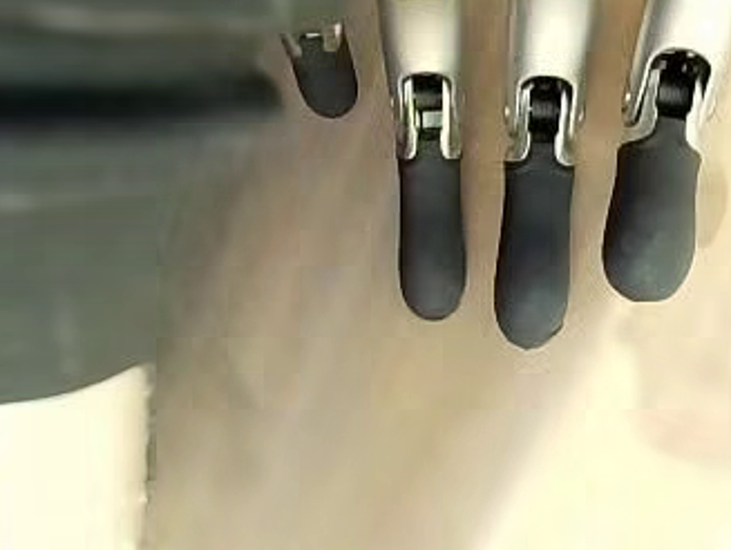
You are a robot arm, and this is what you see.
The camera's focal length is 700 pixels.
- Measure the spot at 27,70 to the spot at 443,133, straight line. Measure in cm.
- 10.2 cm
- Would the spot at 39,530 be farther from the viewpoint than the spot at 443,133?
- No
- Can you tell me which is farther away, the spot at 568,137 or the spot at 99,320?
- The spot at 568,137
- What's the distance between the spot at 48,441 and the spot at 39,530? Measure in cm.
- 1.4 cm
- Looking at this photo, what's the depth of the spot at 27,70? Measure in cm.
- 4.7 cm
- Quick check: how far is the spot at 70,202 from the spot at 568,137? Measure in cm.
- 10.7 cm
- Quick sanity check: the spot at 48,441 more than 14 cm out from the camera?
- No
